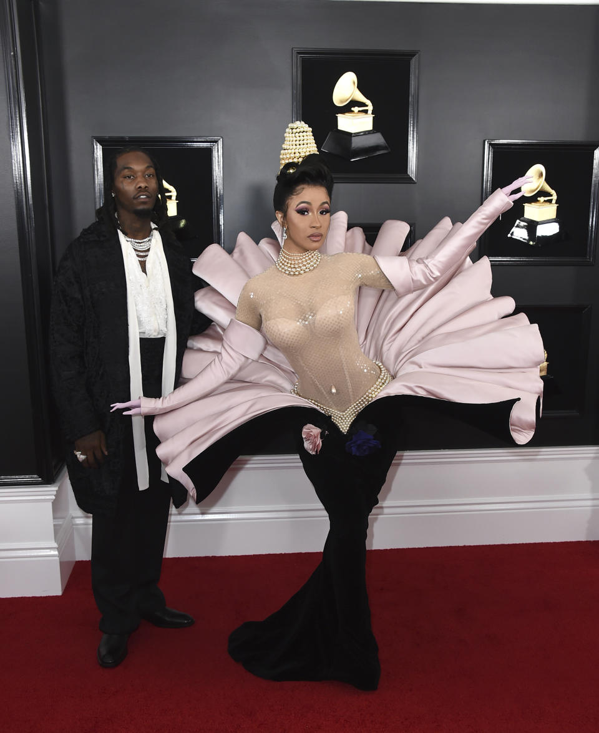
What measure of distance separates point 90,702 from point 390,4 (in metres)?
2.98

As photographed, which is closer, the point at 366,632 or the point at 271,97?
the point at 366,632

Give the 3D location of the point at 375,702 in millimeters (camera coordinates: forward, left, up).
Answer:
(2215, -254, -1126)

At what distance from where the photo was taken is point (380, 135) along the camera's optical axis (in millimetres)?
2965

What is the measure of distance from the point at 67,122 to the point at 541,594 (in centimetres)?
288

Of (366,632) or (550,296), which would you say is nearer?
(366,632)

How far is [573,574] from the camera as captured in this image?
301 centimetres

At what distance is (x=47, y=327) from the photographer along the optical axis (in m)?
2.79

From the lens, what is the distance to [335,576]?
2.20 meters

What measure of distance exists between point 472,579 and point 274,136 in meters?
2.17

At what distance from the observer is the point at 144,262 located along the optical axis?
2.36m

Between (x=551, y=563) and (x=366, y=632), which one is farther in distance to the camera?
(x=551, y=563)

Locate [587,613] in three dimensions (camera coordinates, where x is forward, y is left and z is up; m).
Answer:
(2.72, -1.18, -1.02)

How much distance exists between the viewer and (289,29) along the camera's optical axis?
284 centimetres

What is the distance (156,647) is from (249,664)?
15.3 inches

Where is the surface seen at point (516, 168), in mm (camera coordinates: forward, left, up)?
(3057, -1002, 917)

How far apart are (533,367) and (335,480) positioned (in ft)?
2.41

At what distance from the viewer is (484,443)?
129 inches

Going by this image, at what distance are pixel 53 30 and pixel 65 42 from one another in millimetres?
63

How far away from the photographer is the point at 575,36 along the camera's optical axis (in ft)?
9.70

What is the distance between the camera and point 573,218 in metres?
3.14
